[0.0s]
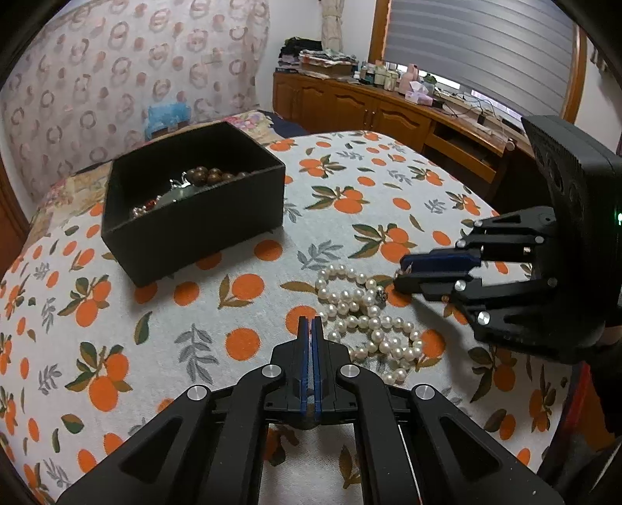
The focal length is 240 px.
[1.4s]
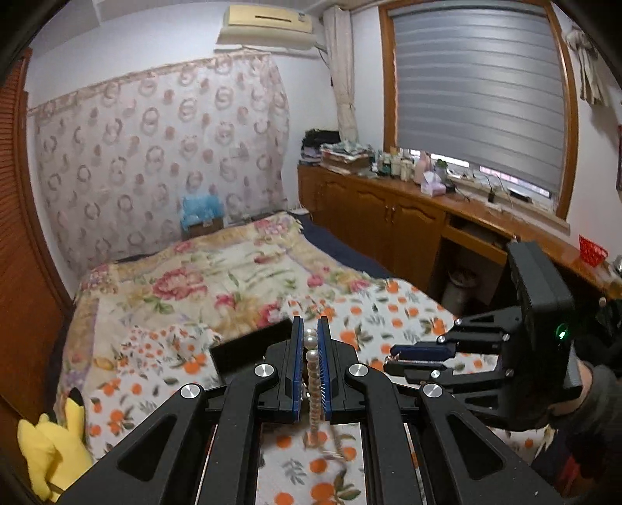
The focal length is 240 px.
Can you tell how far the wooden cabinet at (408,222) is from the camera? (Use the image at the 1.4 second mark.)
139.4 cm

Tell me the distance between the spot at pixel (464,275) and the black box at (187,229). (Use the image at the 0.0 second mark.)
17.6 cm

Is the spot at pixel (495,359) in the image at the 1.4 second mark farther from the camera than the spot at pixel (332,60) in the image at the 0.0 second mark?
nope

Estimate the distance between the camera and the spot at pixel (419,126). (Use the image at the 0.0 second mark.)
102.3 cm

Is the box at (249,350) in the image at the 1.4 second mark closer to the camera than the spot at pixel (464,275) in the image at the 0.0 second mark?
nope

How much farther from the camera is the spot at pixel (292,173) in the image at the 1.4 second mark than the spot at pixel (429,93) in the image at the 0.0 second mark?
114.9 cm

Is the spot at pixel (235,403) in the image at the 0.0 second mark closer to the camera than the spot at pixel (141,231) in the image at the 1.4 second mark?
yep

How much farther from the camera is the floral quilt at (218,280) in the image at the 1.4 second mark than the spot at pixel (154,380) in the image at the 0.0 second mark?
89.6 cm

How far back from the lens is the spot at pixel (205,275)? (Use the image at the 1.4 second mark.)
103.6 cm

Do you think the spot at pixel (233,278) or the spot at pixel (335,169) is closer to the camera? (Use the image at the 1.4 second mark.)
the spot at pixel (233,278)

